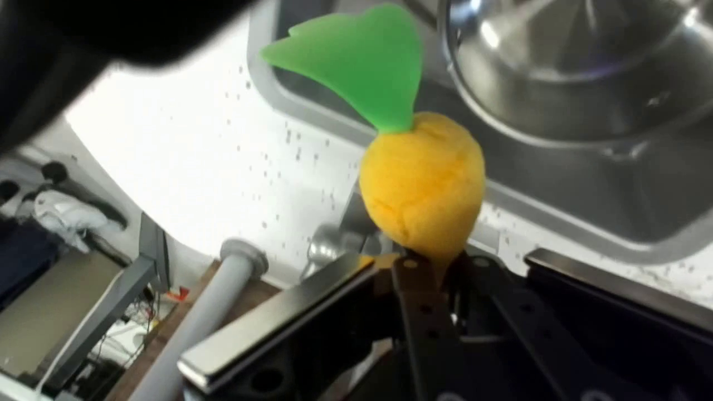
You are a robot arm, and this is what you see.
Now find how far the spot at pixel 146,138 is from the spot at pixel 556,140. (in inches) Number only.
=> 10.8
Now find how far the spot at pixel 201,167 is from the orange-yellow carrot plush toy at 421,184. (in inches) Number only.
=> 8.6
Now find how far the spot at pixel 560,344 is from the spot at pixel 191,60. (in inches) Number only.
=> 9.5
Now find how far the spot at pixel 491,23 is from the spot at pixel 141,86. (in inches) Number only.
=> 8.7
